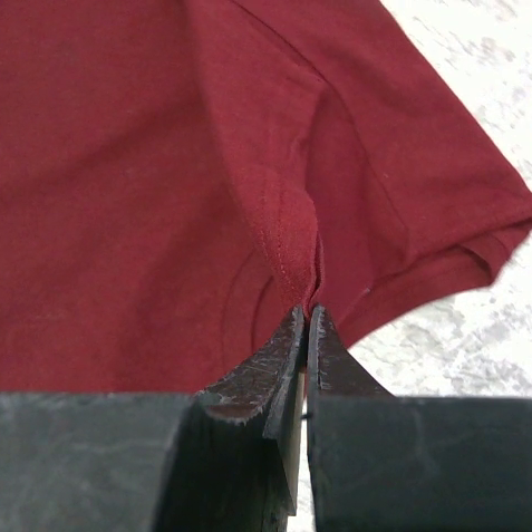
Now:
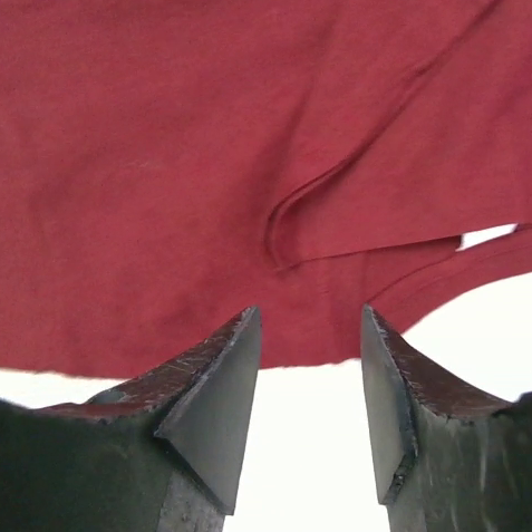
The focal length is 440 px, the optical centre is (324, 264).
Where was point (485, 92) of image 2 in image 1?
[312, 187]
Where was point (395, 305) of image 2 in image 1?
hidden
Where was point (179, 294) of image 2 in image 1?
hidden
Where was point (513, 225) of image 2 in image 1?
[368, 283]
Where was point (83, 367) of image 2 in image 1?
hidden
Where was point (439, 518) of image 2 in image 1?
on the gripper
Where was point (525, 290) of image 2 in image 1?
[398, 332]
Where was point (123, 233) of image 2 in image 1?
[39, 379]
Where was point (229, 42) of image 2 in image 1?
[98, 203]
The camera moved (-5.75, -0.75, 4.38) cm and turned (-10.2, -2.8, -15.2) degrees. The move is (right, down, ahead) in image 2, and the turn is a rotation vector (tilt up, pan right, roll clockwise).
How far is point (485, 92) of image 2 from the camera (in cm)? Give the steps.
Same point in image 1: (312, 187)
Lens distortion: small
Without the rotation = (312, 187) rotated by (10.2, 2.8, 15.2) degrees = (366, 106)
Shift in x = 366 - 485 = -119 px
Pixels from centre = 366 - 324 = 42 px
Depth = (focal length × move right - pixels from centre × move ahead) / shift = (440 × (-5.75) - 42 × 4.38) / (-119) = (-2530 - 183.96) / (-119) = -2713.96 / (-119) = 22.8 cm
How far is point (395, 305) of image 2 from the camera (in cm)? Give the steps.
Same point in image 1: hidden, so can't triangulate
Depth by eye ≈ 23.8 cm
